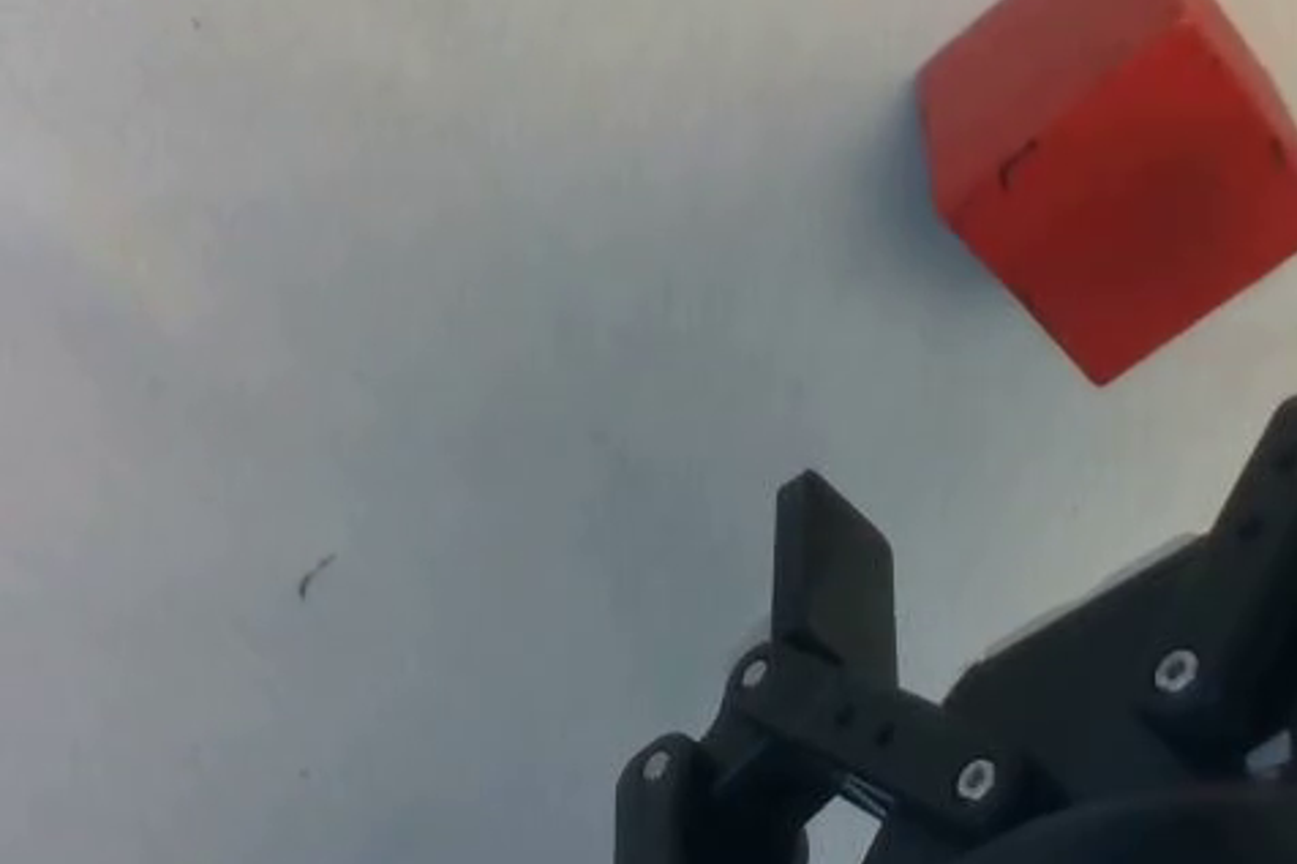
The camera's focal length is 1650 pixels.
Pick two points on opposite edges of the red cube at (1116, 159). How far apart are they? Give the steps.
True span ≈ 6.7 cm
Edges: (1001, 2), (1222, 303)
Span in the image = √((1222 − 1001)² + (303 − 2)²) = 373 px
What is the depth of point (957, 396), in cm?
35.6
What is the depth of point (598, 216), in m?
0.32
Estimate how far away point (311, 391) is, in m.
0.35
